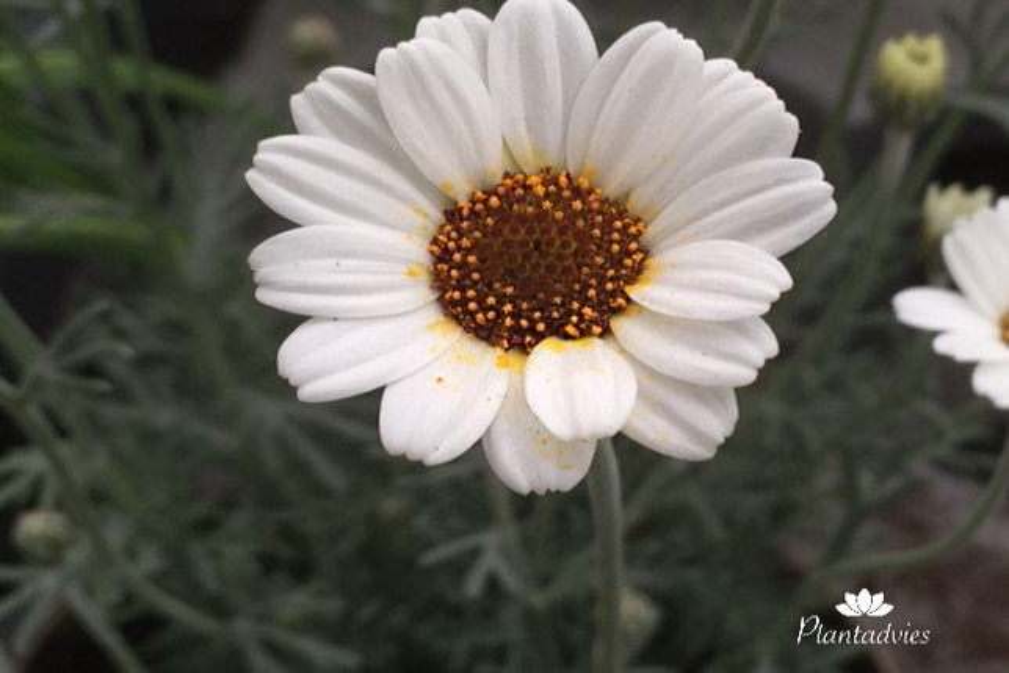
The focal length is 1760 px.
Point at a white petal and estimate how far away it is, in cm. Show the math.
Position in the image: (339, 185)
Endpoints: (256, 165), (441, 210)
Apparent span = √((441 − 256)² + (210 − 165)²) = 190 px
True span ≈ 1.5 cm
Distance from the camera = focal length × true span / apparent span = 1760 × 1.5 / 190 = 13.9 cm
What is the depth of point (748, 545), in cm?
21.2
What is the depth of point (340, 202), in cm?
13.8
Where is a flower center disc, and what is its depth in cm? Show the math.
Position in the image: (536, 260)
Endpoints: (433, 276), (640, 244)
Apparent span = √((640 − 433)² + (276 − 244)²) = 209 px
True span ≈ 1.7 cm
Distance from the camera = focal length × true span / apparent span = 1760 × 1.7 / 209 = 14.3 cm
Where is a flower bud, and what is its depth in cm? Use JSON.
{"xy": [909, 80], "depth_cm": 17.2}
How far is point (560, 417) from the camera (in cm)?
12.8
